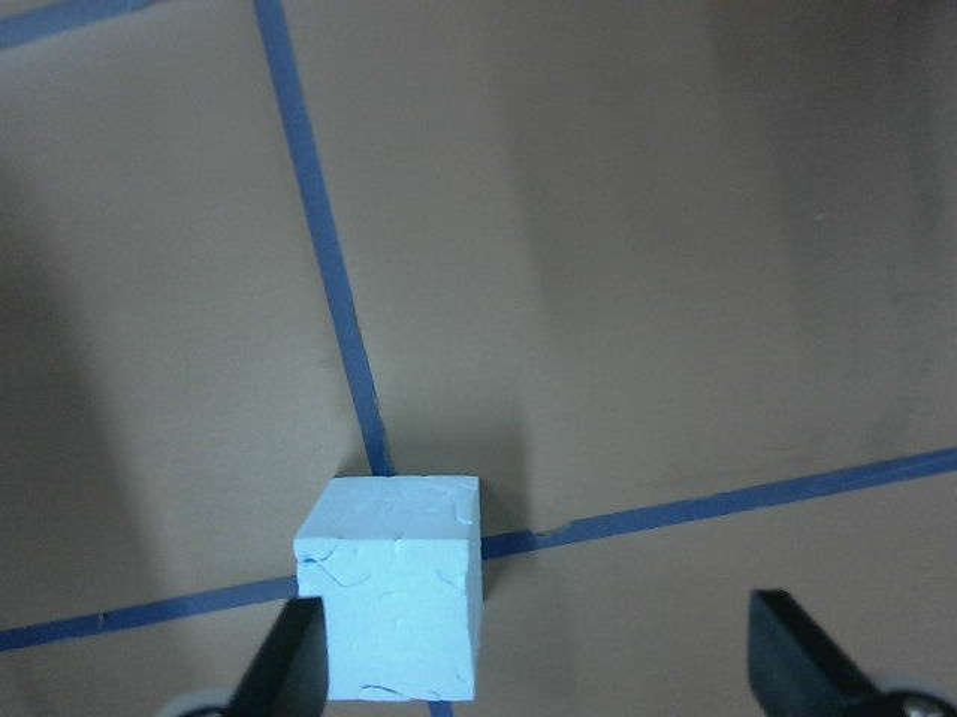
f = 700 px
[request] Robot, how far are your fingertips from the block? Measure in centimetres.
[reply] 7.9
